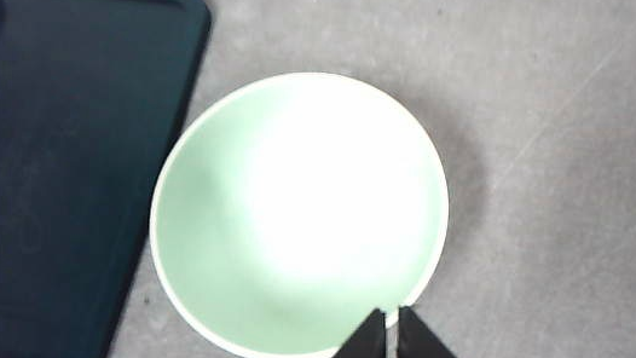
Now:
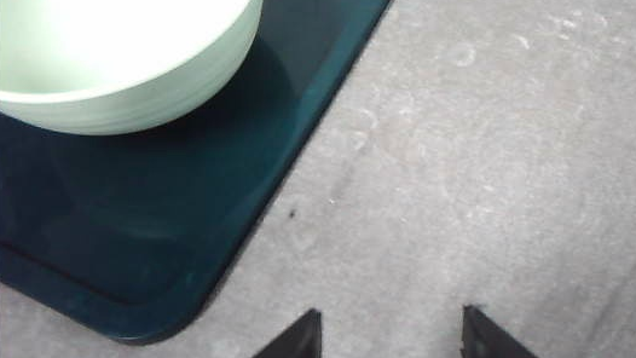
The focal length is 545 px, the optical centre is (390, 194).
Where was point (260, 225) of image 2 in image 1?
[124, 317]
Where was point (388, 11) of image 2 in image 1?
[193, 98]
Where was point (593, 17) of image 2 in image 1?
[366, 59]
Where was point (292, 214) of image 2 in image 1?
[146, 301]
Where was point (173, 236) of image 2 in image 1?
[58, 345]
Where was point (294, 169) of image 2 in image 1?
[141, 263]
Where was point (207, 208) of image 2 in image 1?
[79, 316]
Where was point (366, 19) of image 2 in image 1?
[173, 114]
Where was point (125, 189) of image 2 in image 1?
[13, 315]
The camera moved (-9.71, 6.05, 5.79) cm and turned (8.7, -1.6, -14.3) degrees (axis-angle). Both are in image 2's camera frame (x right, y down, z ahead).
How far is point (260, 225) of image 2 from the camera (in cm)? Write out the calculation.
Match in image 1: (124, 317)
Lens distortion: small
Without the rotation = (124, 317) rotated by (-8.7, 1.6, 14.3) degrees = (100, 333)
Shift in x = 100 - 260 = -160 px
Pixels from centre = 100 - 390 = -290 px
Depth = (focal length * move right - pixels from centre * move ahead) / shift = (545 * (-9.71) - (-290) * 5.79) / (-160) = (-5291.95 - (-1679.1)) / (-160) = -3612.85 / (-160) = 22.6 cm
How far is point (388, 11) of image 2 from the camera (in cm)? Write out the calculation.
Match in image 1: (193, 98)
Lens distortion: small
Without the rotation = (193, 98) rotated by (-8.7, 1.6, 14.3) degrees = (233, 139)
Shift in x = 233 - 388 = -155 px
Pixels from centre = 233 - 390 = -157 px
Depth = (focal length * move right - pixels from centre * move ahead) / shift = (545 * (-9.71) - (-157) * 5.79) / (-155) = (-5291.95 - (-909.03)) / (-155) = -4382.92 / (-155) = 28.3 cm
